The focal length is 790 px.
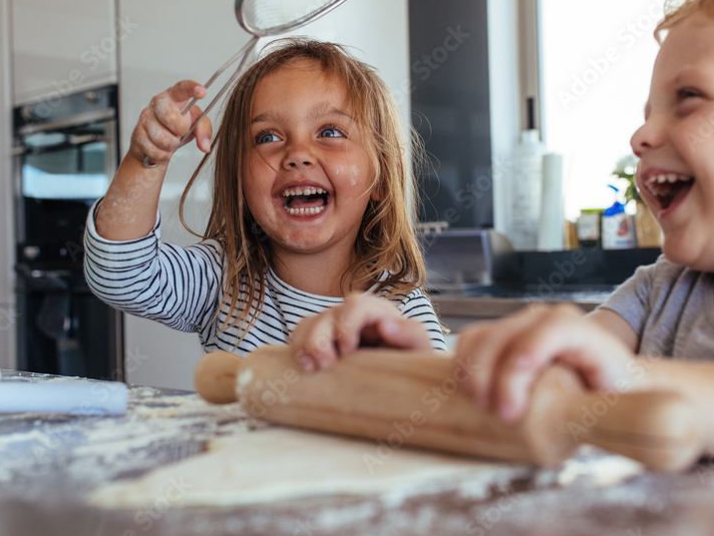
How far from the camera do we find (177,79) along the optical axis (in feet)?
7.56

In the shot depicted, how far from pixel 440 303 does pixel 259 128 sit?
31.8 inches

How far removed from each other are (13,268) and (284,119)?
82.4 inches

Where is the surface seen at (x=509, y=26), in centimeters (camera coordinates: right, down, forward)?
(45, -71, 232)

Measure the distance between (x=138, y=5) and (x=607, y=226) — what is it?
1.54 metres

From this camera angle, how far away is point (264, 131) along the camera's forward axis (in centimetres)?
113

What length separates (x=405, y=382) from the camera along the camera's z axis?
1.52ft

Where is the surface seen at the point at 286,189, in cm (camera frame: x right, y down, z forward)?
(-10, -11, 109)

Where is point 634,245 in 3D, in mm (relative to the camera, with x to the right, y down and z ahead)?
(712, -59, 2033)

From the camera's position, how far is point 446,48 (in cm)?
226

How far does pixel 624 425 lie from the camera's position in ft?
1.20

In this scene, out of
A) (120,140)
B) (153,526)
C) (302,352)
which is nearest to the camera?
(153,526)

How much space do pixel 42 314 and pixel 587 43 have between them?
1945 millimetres

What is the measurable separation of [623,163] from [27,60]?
2.10m

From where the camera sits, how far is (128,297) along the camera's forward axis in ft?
3.35

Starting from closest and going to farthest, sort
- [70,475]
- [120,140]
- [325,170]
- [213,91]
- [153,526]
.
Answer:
[153,526] → [70,475] → [325,170] → [213,91] → [120,140]

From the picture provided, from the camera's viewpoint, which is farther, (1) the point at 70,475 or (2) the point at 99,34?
(2) the point at 99,34

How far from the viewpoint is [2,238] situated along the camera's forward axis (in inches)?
116

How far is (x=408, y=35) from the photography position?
88.4 inches

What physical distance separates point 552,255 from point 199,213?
973 mm

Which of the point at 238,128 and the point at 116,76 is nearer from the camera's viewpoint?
the point at 238,128

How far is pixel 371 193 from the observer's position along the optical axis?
48.5 inches

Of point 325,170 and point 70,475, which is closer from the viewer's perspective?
point 70,475
